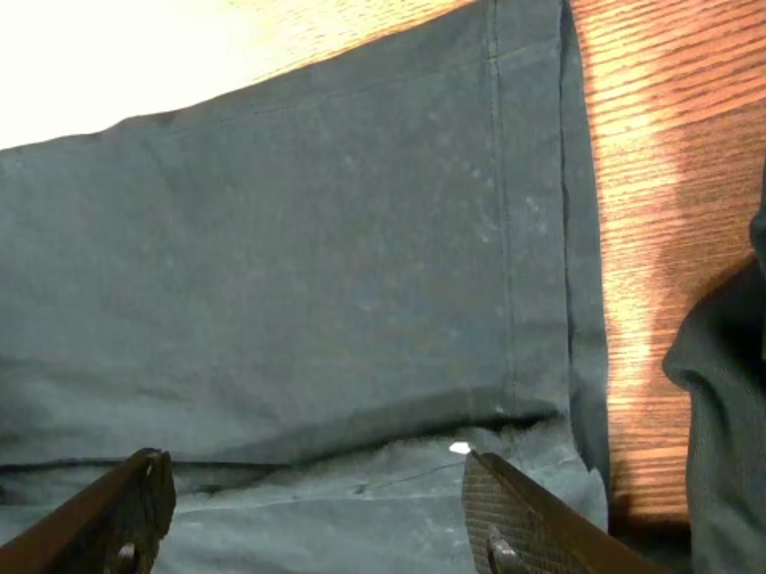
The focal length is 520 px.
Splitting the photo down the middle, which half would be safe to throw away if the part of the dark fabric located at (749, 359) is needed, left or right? Left
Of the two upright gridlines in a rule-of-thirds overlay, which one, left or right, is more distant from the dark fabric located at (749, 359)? Left
